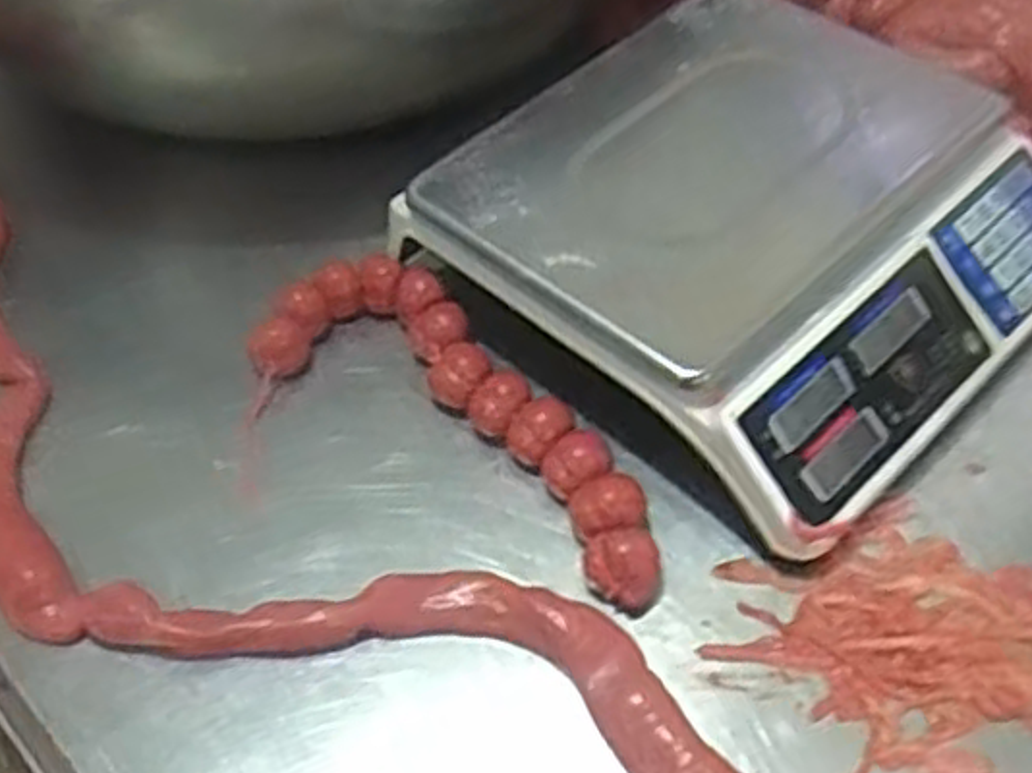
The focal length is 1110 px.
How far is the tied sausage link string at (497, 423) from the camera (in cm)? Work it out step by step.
Opposite edges: (252, 331), (662, 569)
Real size ≈ 28.3 cm
Size in pixels = √((662 − 252)² + (569 − 331)²) = 474 px
Depth = focal length × real size ÷ size in pixels = 1110 × 28.3 ÷ 474 = 66.3 cm
